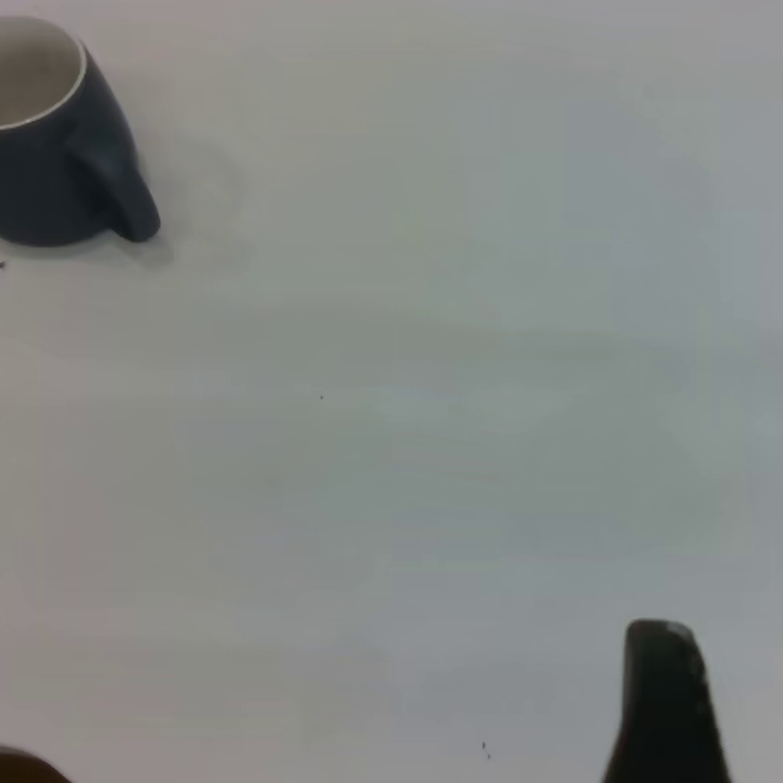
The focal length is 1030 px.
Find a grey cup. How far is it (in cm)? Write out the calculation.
Location: (33, 139)
Opposite edges: (57, 246), (58, 26)
Span in pixels = √((58 − 57)² + (246 − 26)²) = 220 px
Real span ≈ 11.1 cm
Distance = focal length × real span / span in pixels = 1030 × 11.1 / 220 = 52.0 cm
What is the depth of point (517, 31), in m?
0.65
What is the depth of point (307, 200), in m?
0.58
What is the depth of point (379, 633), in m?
0.47
